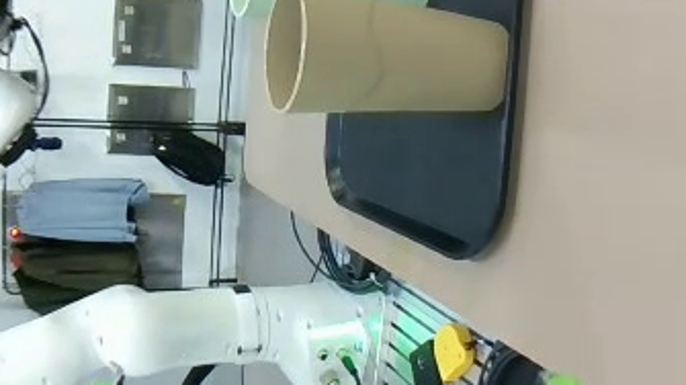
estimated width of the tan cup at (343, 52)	70 mm
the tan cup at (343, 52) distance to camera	440 mm
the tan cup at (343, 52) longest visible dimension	163 mm
